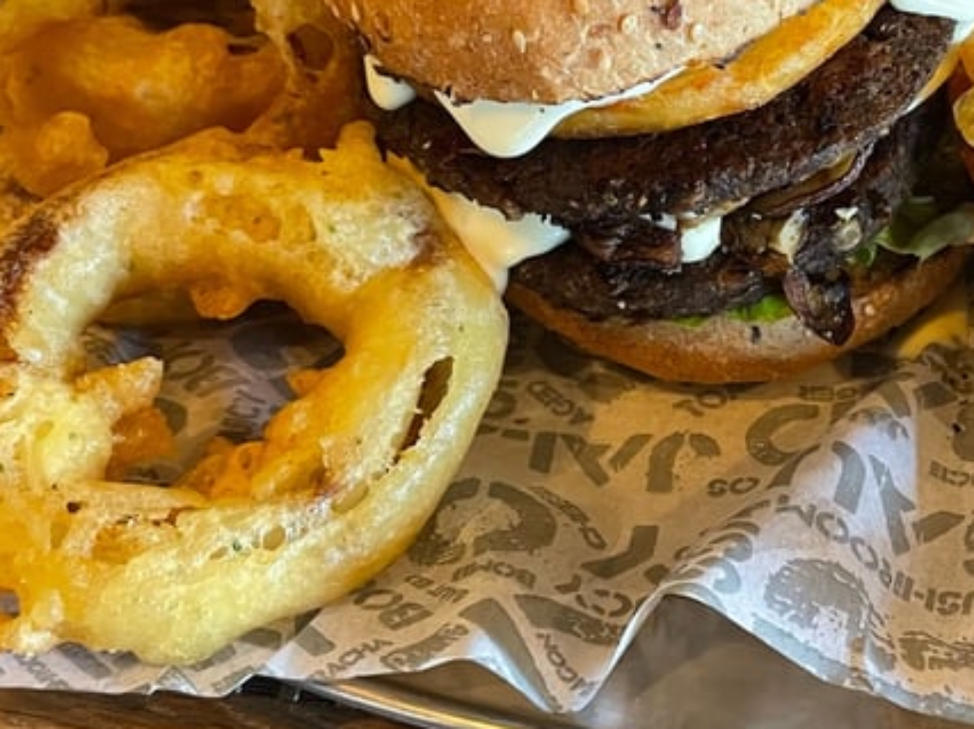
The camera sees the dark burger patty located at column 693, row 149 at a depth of 0.45 metres.
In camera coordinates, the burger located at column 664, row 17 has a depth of 0.44 metres.
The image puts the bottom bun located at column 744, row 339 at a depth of 0.48 metres.
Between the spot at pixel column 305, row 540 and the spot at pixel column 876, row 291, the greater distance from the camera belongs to the spot at pixel column 876, row 291.
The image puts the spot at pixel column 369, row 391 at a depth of 0.44 metres.
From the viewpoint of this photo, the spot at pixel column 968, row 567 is 0.44 metres away.
